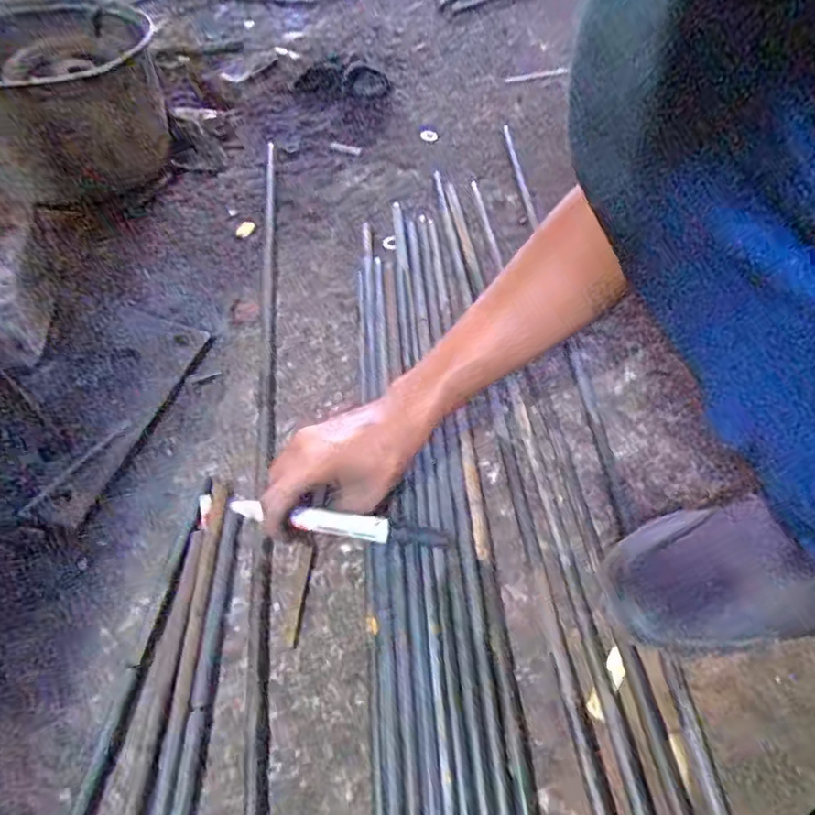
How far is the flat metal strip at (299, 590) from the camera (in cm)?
45.4
